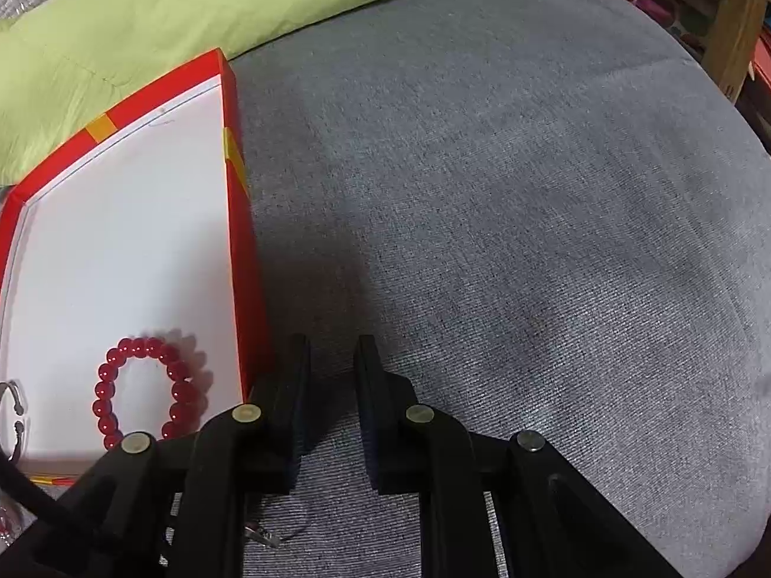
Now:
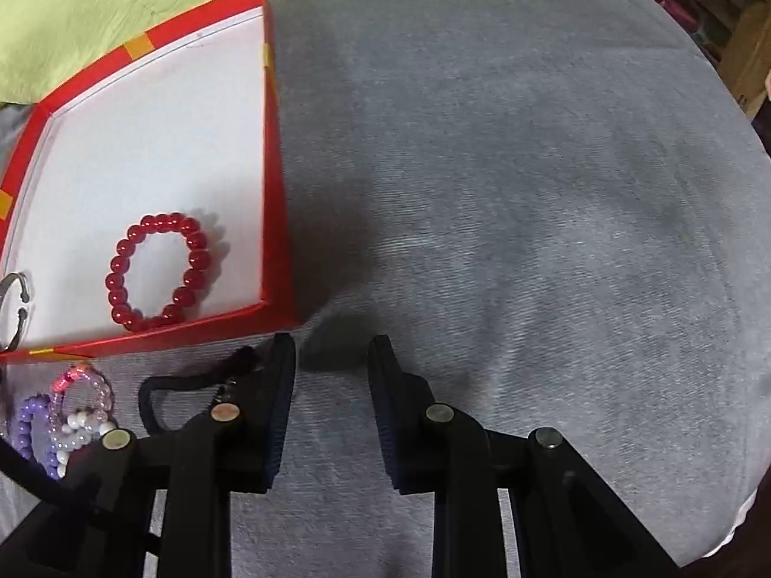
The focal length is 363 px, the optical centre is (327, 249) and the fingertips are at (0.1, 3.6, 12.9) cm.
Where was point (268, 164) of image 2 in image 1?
[238, 276]
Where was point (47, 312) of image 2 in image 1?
[42, 428]
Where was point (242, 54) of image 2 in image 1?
[203, 138]
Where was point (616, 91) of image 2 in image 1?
[617, 129]
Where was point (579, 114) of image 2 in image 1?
[582, 165]
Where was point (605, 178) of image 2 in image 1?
[618, 242]
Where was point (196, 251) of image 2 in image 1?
[179, 383]
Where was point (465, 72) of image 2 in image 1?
[453, 130]
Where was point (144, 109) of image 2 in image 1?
[111, 203]
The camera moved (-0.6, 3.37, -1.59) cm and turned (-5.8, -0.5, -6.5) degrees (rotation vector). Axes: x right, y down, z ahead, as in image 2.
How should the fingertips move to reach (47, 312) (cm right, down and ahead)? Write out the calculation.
Same point in image 1: (42, 428)
Lens distortion: too large to triangulate
Depth by eye ≈ 18.1 cm
Right of the camera ≈ -18.1 cm
Down from the camera ≈ 4.0 cm
Offset = (right, down, depth) - fingertips = (-18.1, 4.0, 18.1) - (0.1, 3.6, 12.9) = (-18.2, 0.4, 5.2) cm
Between the fingers? no
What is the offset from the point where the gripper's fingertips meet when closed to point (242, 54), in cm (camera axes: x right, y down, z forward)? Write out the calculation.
Same point in image 1: (203, 138)
Lens distortion: too large to triangulate
Depth by eye ≈ 23.1 cm
Right of the camera ≈ -6.1 cm
Down from the camera ≈ -14.2 cm
Offset = (right, down, depth) - fingertips = (-6.1, -14.2, 23.1) - (0.1, 3.6, 12.9) = (-6.2, -17.8, 10.2) cm
Between the fingers? no
